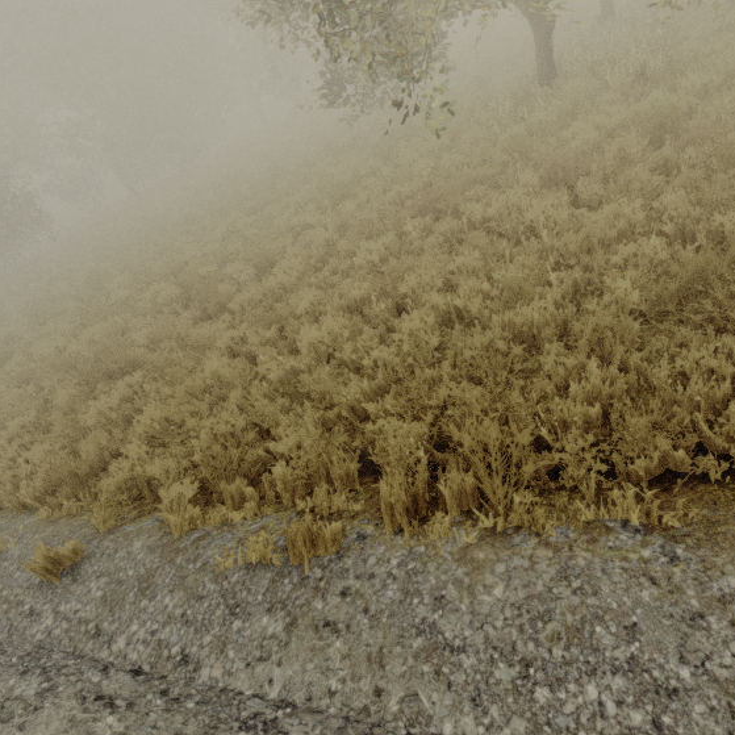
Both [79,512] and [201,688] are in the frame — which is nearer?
[201,688]

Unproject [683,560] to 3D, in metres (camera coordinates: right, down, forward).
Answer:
(1.73, 1.05, 2.32)

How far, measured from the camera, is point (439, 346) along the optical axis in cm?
522

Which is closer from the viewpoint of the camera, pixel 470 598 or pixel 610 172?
pixel 470 598

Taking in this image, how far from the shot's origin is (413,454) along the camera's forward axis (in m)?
3.83

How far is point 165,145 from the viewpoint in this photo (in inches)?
1149

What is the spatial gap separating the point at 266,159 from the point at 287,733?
919 inches

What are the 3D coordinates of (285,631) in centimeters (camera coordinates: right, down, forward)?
(-53, 173, 287)

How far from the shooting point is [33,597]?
4.10 m

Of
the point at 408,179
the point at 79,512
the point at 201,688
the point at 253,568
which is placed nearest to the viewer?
the point at 201,688

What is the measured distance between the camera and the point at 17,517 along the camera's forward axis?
5.66 metres

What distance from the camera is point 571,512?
280cm

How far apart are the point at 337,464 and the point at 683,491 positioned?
9.09ft

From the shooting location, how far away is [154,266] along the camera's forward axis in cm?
1347

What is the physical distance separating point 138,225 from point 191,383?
777 inches

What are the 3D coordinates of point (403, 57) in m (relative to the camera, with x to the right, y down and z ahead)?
(0.56, -4.87, 6.34)

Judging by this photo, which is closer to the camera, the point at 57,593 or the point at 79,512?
the point at 57,593

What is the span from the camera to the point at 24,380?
377 inches

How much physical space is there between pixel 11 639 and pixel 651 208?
332 inches

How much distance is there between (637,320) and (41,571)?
20.4ft

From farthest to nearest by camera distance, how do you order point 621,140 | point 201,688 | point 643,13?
point 643,13 > point 621,140 > point 201,688

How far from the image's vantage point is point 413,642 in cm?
250

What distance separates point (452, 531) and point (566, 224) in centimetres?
452
